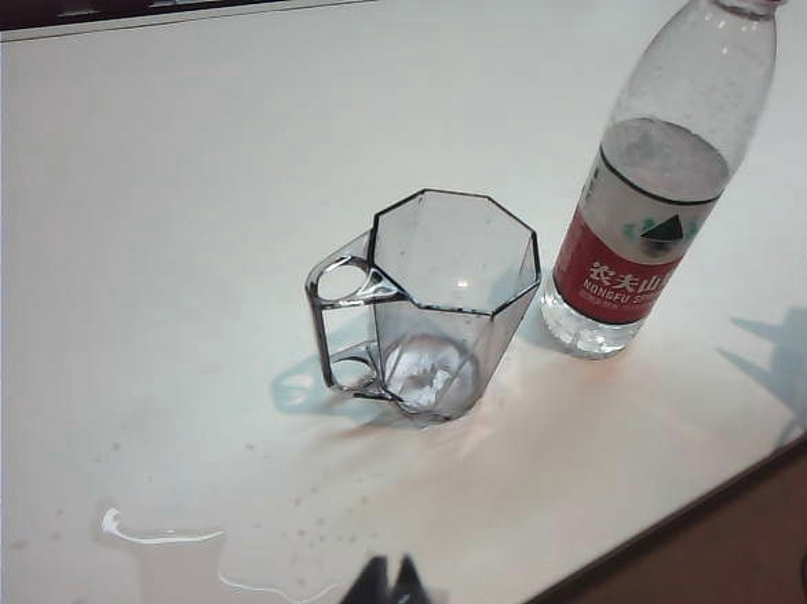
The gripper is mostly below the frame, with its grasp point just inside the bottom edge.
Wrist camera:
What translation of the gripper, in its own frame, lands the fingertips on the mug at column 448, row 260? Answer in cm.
right: 0.5 centimetres, down: 4.4 centimetres, forward: 23.4 centimetres
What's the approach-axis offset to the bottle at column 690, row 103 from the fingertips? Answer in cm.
20.8 centimetres
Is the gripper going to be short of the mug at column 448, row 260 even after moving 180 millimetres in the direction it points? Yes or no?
yes
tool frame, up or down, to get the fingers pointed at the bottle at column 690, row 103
up
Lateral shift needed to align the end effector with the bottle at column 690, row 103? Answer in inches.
right: 4.1 inches
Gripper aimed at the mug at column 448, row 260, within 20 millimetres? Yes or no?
no
